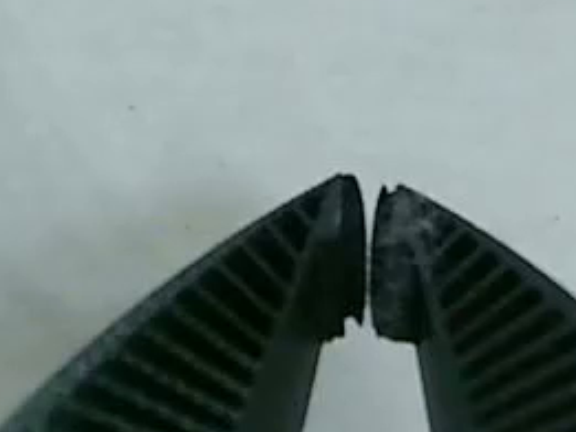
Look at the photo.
The estimated depth of the point at (186, 212) from the camera is 5.9 inches.
Of the point at (418, 40) and the point at (329, 228), the one in front from the camera's view is the point at (329, 228).
The camera is separated from the point at (257, 87) by 5.9 inches.
